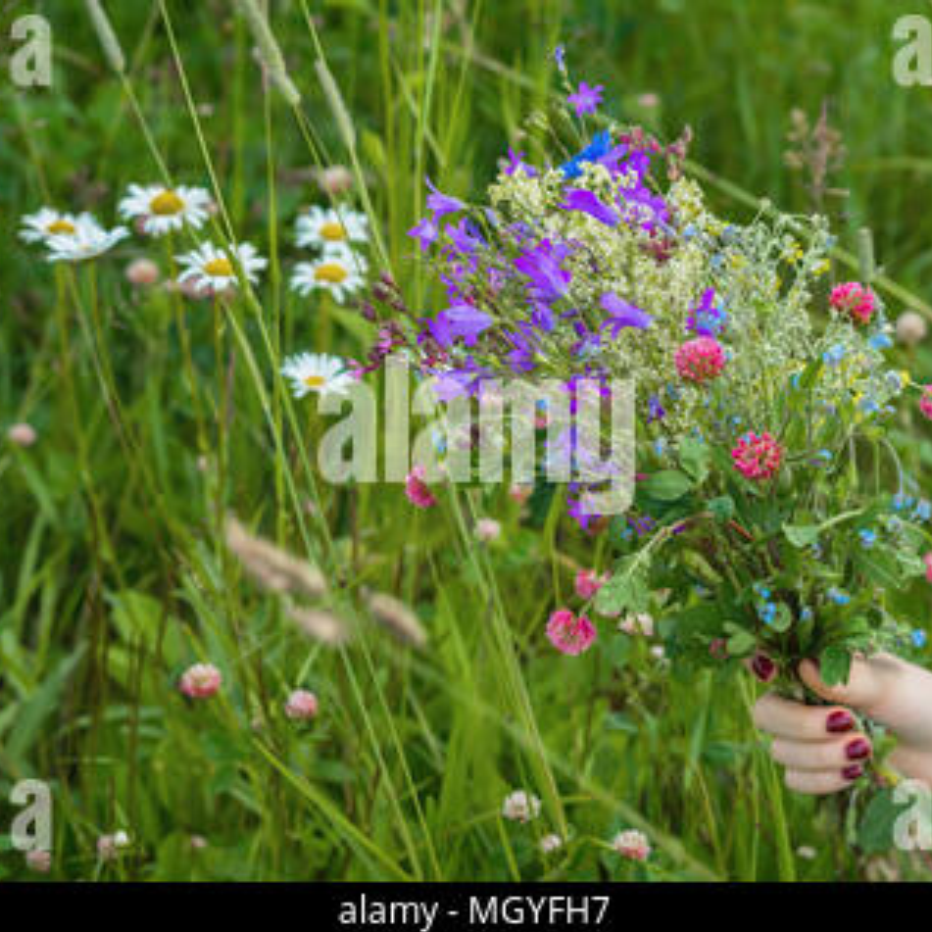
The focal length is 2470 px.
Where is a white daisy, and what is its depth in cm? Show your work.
Position in the image: (219, 269)
Opposite edges: (180, 274), (269, 263)
Apparent size = √((269 − 180)² + (274 − 263)²) = 90 px
Real size ≈ 4.8 cm
Depth = focal length × real size ÷ apparent size = 2470 × 4.8 ÷ 90 = 131.7 cm
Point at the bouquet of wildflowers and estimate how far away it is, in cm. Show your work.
Position in the image: (704, 386)
Opposite edges: (504, 163), (898, 651)
Apparent size = √((898 − 504)² + (651 − 163)²) = 627 px
Real size ≈ 25.8 cm
Depth = focal length × real size ÷ apparent size = 2470 × 25.8 ÷ 627 = 101.6 cm
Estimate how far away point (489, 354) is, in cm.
102.1
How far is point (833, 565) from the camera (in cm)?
103.5
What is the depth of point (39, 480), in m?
1.587
